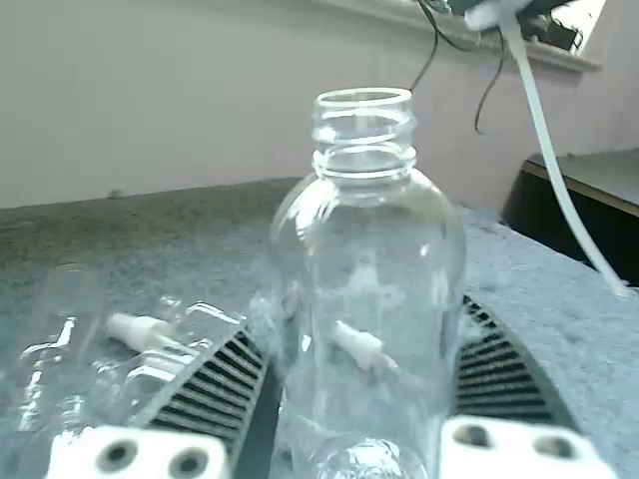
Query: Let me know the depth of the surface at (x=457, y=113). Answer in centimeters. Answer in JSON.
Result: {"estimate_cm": 78.2}
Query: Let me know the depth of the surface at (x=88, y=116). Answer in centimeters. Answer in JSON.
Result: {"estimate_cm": 41.7}
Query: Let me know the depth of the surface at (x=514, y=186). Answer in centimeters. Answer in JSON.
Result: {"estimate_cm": 106.1}
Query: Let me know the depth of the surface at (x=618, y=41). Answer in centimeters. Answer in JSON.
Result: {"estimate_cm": 106.4}
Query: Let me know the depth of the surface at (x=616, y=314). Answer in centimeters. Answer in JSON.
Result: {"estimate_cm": 50.0}
